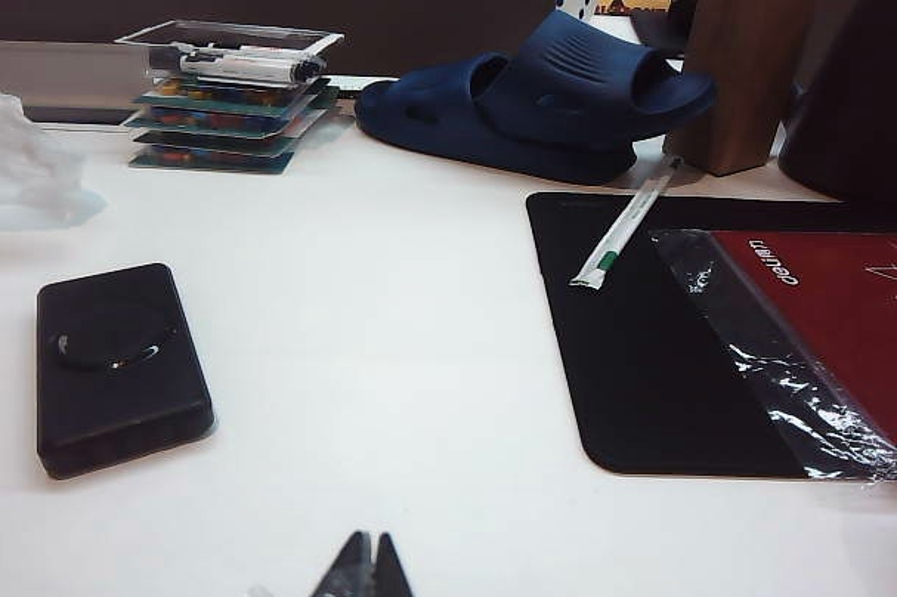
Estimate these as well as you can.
Q: Forward gap along the gripper's axis between gripper tips and the red packet located at (816,285)? Use millimetres.
A: Ignoring sideways offset, the red packet located at (816,285) is ahead of the fingertips along the tool axis by 298 mm.
Q: How far in front of the end effector tip, along its axis, is the power bank located at (118,364)? Use millimetres.
A: Measured along the approach axis, the fingertips are short of the power bank located at (118,364) by 184 mm.
Q: Determine the left-right offset of the power bank located at (118,364) from the fingertips. Use millimetres.
A: The left/right gap between the gripper fingers and the power bank located at (118,364) measures 141 mm left.
Q: Give me the side offset to the red packet located at (816,285), measured from the fingertips. Use millimetres.
A: The arm's lateral step to align the jaws with the red packet located at (816,285) is 240 mm right.
